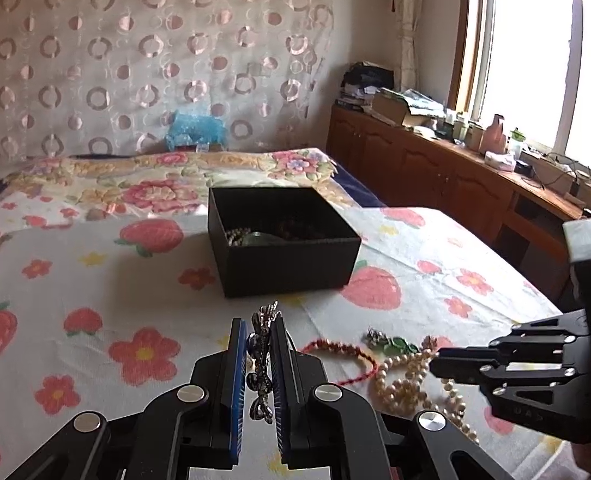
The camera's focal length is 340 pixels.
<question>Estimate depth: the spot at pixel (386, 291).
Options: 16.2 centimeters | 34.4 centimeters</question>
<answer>34.4 centimeters</answer>
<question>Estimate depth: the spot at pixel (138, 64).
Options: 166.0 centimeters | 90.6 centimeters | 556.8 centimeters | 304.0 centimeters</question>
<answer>166.0 centimeters</answer>
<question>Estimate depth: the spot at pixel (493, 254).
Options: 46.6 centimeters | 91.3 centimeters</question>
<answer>46.6 centimeters</answer>
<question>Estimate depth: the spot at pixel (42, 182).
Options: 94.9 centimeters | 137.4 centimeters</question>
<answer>94.9 centimeters</answer>
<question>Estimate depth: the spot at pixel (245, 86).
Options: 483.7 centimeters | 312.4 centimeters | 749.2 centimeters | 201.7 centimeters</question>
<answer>201.7 centimeters</answer>
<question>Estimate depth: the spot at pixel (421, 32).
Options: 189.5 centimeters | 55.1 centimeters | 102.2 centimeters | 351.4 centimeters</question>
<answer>189.5 centimeters</answer>
